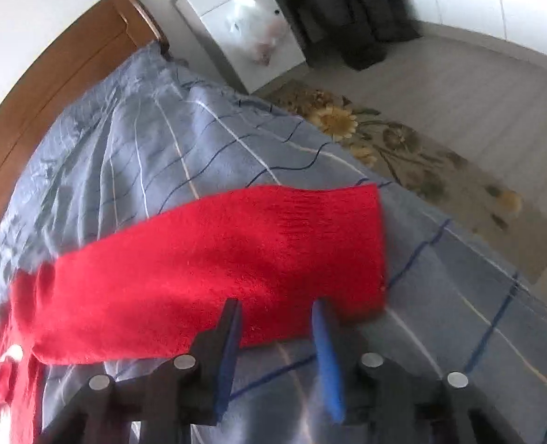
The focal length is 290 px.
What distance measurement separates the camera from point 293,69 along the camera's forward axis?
1.557m

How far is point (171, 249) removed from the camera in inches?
6.80

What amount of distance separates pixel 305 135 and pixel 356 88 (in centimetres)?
129.4

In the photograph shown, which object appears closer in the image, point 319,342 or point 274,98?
point 319,342

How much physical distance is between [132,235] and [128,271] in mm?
35

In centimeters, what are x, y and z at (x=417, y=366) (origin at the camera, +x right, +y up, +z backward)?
(5.8, -5.8, -9.5)

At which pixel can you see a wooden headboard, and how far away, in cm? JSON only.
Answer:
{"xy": [53, 100], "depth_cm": 119.4}

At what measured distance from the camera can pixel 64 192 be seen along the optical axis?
0.534 meters

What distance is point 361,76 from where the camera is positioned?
136.1cm

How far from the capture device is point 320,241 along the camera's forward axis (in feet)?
0.430

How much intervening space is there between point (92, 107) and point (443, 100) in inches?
63.38

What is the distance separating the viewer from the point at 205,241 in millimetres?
157

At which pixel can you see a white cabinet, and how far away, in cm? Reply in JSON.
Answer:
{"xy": [216, 26], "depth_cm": 117.5}

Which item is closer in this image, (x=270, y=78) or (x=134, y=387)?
(x=134, y=387)

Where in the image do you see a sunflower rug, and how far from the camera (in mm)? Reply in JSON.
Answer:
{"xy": [403, 146], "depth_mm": 967}

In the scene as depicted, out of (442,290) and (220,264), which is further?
(220,264)

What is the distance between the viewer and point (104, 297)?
192mm

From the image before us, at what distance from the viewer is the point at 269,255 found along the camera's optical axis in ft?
0.437

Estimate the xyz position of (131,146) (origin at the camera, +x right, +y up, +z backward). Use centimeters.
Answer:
(-19.5, 10.5, -35.0)

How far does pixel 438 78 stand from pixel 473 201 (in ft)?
2.572
